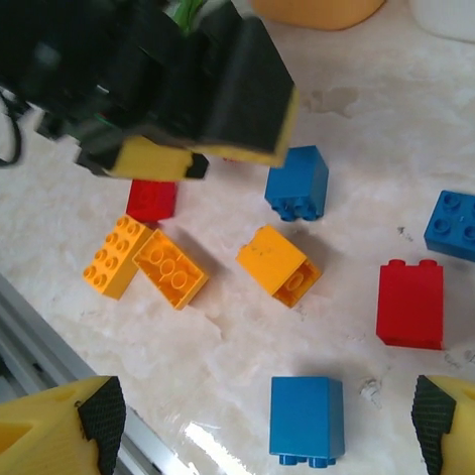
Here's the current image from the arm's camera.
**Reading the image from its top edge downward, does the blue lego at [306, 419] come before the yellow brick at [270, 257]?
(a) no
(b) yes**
a

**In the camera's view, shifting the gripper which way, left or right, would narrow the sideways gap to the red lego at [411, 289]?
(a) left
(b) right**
b

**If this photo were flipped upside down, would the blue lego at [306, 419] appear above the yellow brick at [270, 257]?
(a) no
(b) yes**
b

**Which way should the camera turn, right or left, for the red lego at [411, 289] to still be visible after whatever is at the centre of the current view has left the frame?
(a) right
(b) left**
a

